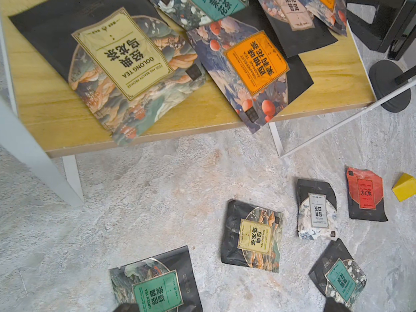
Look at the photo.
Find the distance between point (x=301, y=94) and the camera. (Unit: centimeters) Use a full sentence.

From where the picture was taken, point (x=301, y=94) is about 19.9 cm away.

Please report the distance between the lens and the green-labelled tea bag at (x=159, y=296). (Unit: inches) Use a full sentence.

Looking through the camera, the green-labelled tea bag at (x=159, y=296) is about 10.5 in away.

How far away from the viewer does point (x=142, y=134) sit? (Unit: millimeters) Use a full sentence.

The range from the camera to point (x=142, y=134) is 153 mm.

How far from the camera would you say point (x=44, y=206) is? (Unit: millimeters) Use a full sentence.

In camera coordinates, point (x=44, y=206) has a depth of 268 mm.

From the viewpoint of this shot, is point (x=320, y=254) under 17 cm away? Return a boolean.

False

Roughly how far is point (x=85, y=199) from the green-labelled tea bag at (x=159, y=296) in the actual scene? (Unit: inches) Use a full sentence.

The distance from point (x=85, y=199) to the green-labelled tea bag at (x=159, y=296) is 5.1 in.

